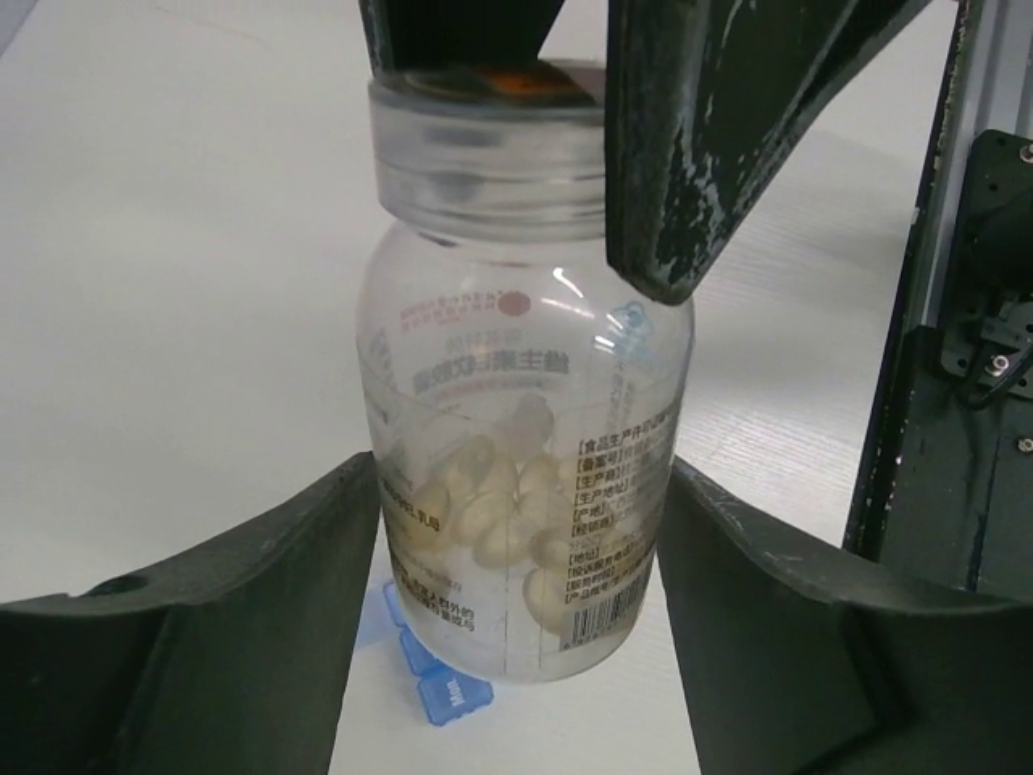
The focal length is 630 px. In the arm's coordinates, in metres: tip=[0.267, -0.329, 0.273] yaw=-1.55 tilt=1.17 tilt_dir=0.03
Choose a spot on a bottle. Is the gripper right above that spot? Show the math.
Bottle: at (525, 375)
Spot straight below the gripper: (514, 467)
Error right in the picture ≈ 0.003 m
Error up in the picture ≈ 0.000 m
Picture right, in the arm's axes = (cos(yaw), sin(yaw)) = (cos(-1.55), sin(-1.55)) = (0.021, -1.000)
Picture up, in the arm's axes = (-sin(yaw), cos(yaw)) = (1.000, 0.021)
Move = error right · picture right + error up · picture up = 0.003 · (0.021, -1.000) + 0.000 · (1.000, 0.021) = (0.000, -0.003) m
Target = tip + move = (0.267, -0.329) + (0.000, -0.003) = (0.267, -0.332) m
Distance to move = √(0.000² + (-0.003)²) = 0.003 m
Lined up (within 0.02 m)? 0.003 < 0.02, so yes
